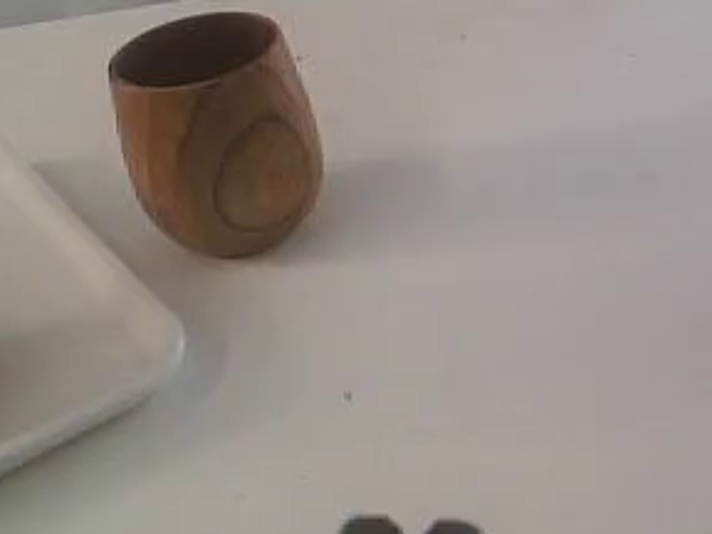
Side to side, the width of the wooden cup at pixel 218,134 is about 8 cm.
The range from the camera to the wooden cup at pixel 218,134 is 47 cm.
